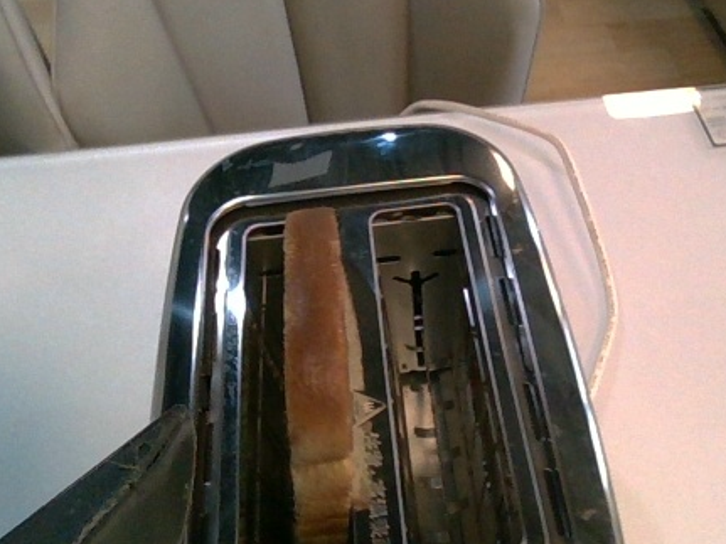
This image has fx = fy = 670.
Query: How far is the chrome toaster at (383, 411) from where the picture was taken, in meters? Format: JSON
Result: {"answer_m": 0.230}
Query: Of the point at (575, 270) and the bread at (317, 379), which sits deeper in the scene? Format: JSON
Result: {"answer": "point at (575, 270)"}
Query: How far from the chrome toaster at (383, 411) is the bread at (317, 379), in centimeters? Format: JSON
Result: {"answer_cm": 4.1}
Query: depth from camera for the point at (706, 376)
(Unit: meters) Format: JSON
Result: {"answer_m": 0.434}
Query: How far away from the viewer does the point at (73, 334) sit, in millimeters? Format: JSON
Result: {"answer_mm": 502}
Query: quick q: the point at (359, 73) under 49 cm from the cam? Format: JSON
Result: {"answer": false}
